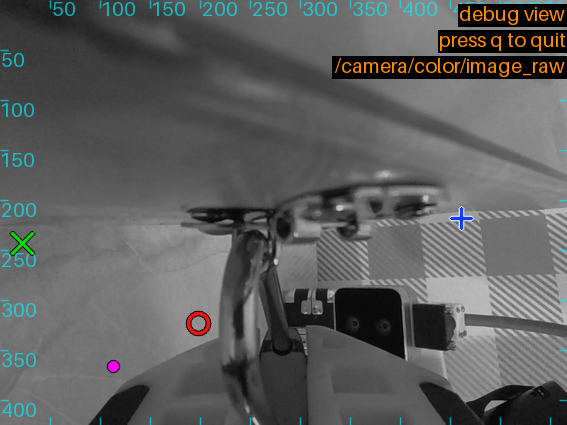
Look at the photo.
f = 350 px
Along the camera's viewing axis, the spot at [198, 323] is 0.225 meters out.
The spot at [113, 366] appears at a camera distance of 0.157 meters.
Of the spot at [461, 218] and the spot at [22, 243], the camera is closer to the spot at [22, 243].
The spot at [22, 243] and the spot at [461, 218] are 0.579 meters apart.
